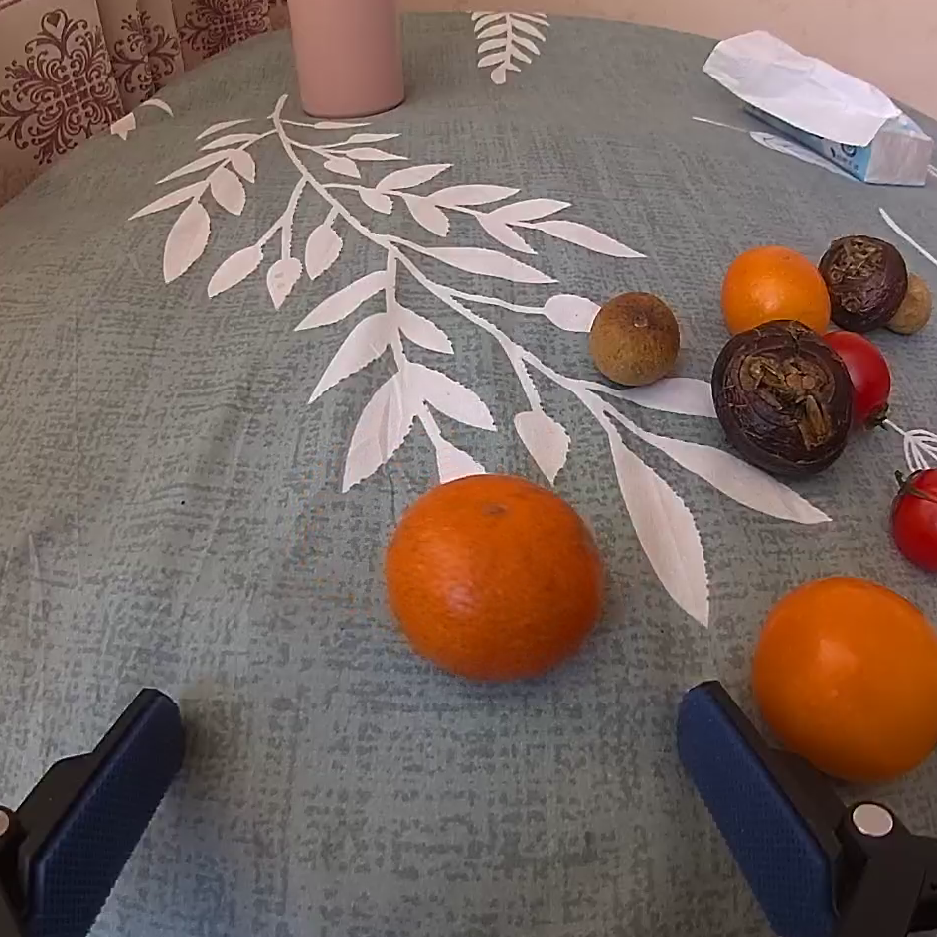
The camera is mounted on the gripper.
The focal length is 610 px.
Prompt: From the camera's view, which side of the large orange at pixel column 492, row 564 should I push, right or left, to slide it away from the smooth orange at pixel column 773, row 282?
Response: right

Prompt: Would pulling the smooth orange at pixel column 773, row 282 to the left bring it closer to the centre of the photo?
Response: yes

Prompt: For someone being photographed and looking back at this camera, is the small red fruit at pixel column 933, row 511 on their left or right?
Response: left

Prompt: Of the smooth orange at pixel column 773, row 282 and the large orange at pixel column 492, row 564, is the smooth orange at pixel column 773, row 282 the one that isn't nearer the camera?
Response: yes

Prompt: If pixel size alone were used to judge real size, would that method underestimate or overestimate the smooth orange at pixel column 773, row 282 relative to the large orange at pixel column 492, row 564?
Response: underestimate

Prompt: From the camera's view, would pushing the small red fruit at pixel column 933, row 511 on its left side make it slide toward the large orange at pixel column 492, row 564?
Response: no

